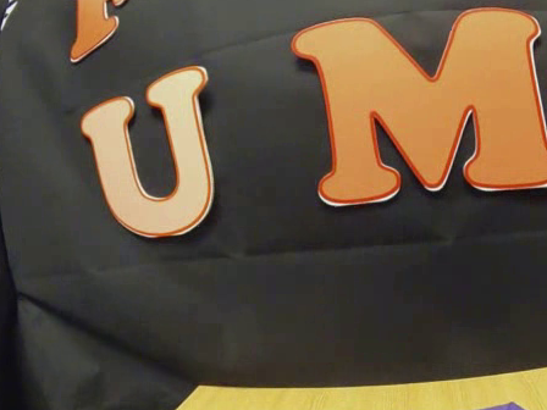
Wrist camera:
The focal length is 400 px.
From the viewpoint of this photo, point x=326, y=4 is 55.4 centimetres away.
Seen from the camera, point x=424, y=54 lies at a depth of 51.0 centimetres.
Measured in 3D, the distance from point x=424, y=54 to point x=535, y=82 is 16.9 centimetres.
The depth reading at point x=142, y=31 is 70.1 centimetres.
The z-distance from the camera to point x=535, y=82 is 44.6 centimetres.
